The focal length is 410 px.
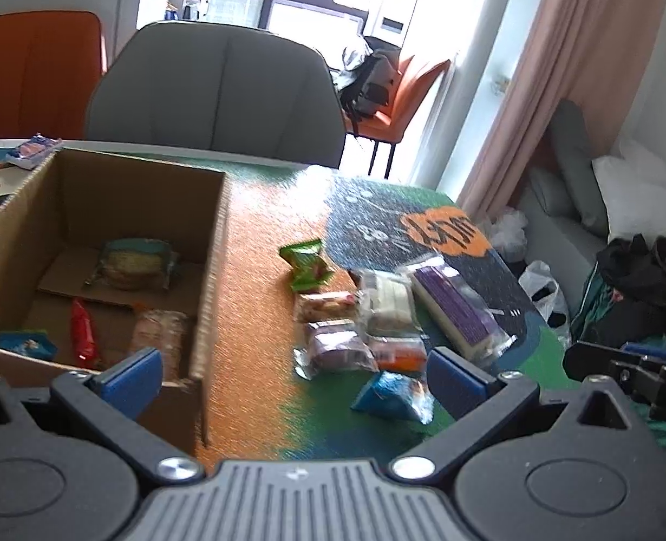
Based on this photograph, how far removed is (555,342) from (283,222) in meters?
0.362

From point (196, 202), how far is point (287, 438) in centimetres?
19.6

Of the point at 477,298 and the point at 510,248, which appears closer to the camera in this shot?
the point at 477,298

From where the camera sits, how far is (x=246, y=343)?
1.023 ft

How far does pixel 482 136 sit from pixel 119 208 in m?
1.951

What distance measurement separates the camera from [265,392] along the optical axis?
282mm

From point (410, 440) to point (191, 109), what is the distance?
2.150ft

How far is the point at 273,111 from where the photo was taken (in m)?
0.700

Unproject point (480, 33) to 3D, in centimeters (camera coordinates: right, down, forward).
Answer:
(71.4, -109.1, 156.2)

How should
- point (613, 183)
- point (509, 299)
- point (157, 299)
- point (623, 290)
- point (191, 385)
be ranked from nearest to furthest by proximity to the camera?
point (191, 385)
point (157, 299)
point (509, 299)
point (623, 290)
point (613, 183)

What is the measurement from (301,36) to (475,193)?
198.8cm

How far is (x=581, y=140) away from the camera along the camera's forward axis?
178.1 centimetres

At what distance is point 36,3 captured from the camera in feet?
1.962

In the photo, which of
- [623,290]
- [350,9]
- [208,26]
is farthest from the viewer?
[350,9]

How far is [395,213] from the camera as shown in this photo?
1.831 feet

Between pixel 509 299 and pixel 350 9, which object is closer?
pixel 509 299

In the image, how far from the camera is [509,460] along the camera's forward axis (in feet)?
0.202

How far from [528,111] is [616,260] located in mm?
801

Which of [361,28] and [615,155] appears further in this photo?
[361,28]

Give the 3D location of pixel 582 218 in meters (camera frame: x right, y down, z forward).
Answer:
(1.264, -0.247, 1.743)

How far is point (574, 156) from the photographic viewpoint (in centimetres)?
176.0

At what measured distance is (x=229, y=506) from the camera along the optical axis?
52 millimetres

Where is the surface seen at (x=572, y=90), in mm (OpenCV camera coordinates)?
(1317, -946, 1743)
